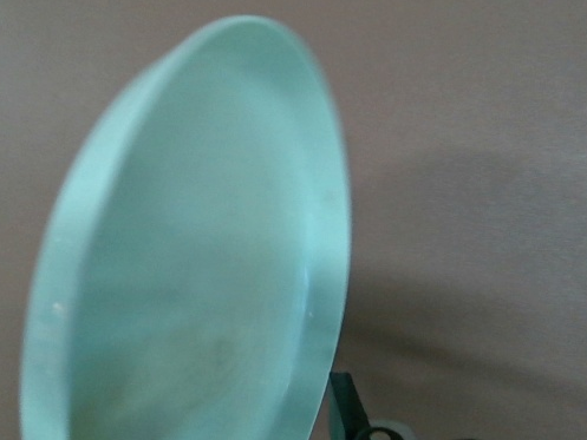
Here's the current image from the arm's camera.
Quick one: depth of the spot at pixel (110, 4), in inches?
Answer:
approx. 11.8 in
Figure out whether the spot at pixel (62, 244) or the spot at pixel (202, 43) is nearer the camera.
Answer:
the spot at pixel (62, 244)
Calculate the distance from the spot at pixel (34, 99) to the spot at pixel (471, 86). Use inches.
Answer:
approx. 11.4 in
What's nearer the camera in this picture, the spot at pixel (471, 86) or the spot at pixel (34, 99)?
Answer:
the spot at pixel (471, 86)
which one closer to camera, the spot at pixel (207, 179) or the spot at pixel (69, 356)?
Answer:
the spot at pixel (69, 356)
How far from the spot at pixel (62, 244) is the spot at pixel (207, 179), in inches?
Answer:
approx. 2.9 in
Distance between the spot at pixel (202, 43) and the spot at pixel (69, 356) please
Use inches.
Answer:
approx. 3.8 in
